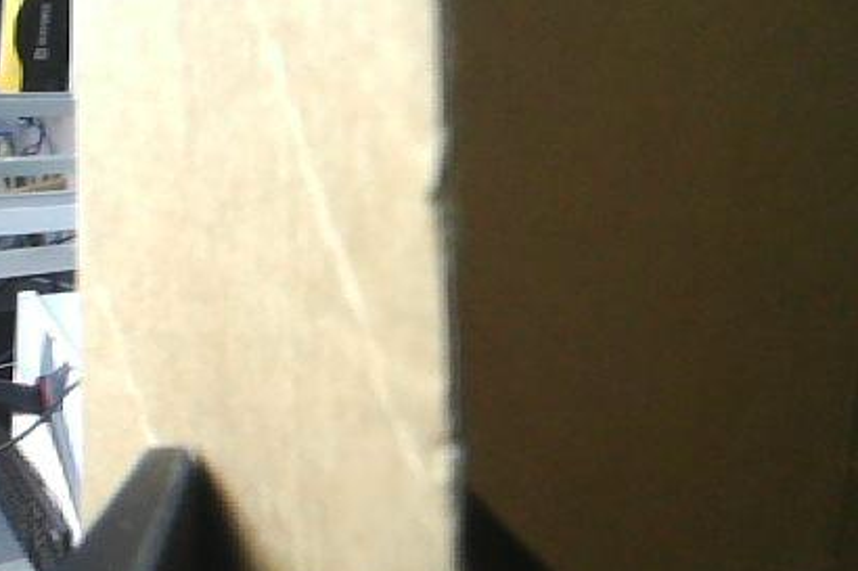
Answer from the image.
The distance from the gripper fingertips to the board at (252, 212) is what in cm? A rough figure will do. Answer in JSON. -> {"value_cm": 4}
